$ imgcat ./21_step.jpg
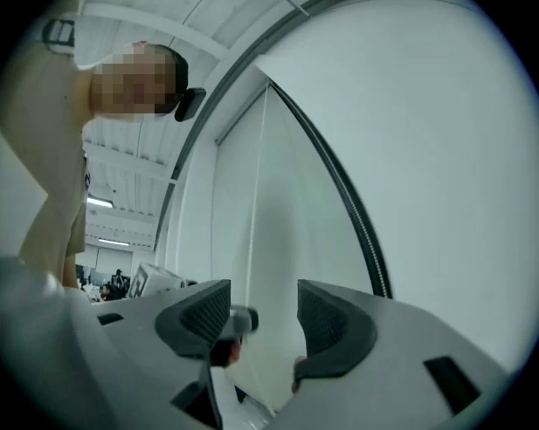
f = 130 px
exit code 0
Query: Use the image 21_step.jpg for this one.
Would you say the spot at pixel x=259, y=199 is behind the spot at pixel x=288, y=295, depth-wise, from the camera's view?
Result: yes
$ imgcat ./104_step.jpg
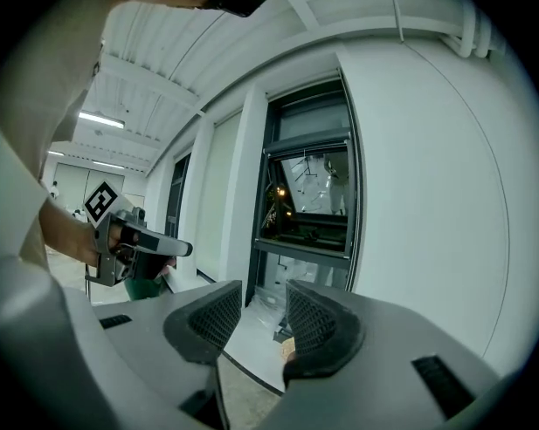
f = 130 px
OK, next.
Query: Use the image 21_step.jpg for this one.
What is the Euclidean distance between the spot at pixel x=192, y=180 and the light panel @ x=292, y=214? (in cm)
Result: 83.8
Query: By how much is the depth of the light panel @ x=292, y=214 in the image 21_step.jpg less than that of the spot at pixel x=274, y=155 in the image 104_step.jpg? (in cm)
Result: 70.4
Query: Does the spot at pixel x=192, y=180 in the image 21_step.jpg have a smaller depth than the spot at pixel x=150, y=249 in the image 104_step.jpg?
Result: no
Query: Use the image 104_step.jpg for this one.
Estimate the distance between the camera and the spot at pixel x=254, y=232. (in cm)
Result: 112.3
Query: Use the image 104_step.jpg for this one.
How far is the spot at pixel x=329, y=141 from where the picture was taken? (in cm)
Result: 85.6
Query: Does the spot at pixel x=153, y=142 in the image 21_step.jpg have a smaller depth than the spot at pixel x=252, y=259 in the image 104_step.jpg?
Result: no
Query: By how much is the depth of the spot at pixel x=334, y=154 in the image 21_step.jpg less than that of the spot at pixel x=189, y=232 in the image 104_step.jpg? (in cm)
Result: 115.7
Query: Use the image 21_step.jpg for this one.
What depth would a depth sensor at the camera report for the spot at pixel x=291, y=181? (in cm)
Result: 48.6
